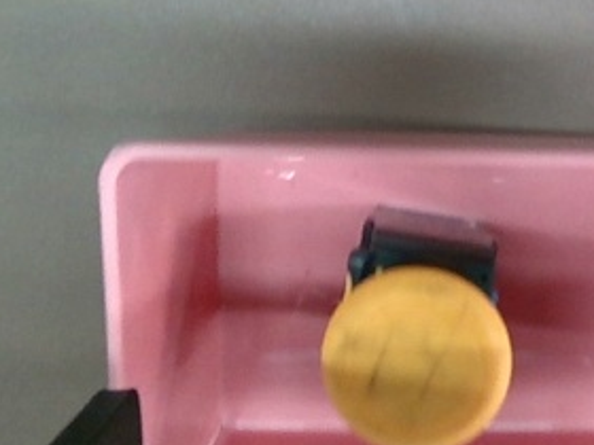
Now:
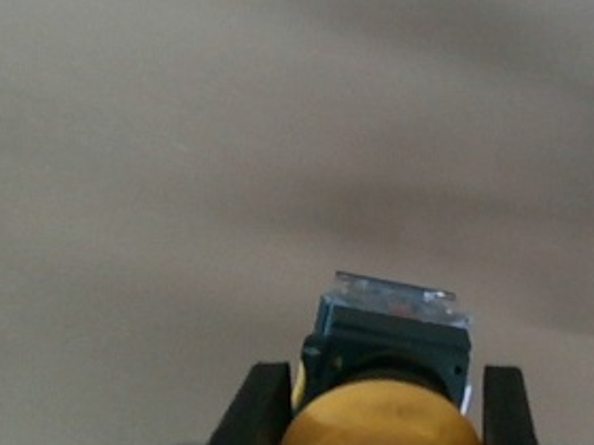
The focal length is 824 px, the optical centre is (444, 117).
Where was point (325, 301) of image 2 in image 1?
moved
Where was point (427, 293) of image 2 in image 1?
moved
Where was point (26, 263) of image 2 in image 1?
out of view
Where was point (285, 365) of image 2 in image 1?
on the gripper
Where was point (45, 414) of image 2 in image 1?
out of view
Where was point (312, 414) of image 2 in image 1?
moved
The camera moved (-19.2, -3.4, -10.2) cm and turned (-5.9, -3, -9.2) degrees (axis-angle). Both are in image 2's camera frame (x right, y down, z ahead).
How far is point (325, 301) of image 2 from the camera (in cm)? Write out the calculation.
Same point in image 1: it moved, so can't triangulate
Depth ~ 18.6 cm
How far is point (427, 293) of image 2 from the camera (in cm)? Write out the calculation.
Same point in image 1: it moved, so can't triangulate
Depth ~ 20.5 cm
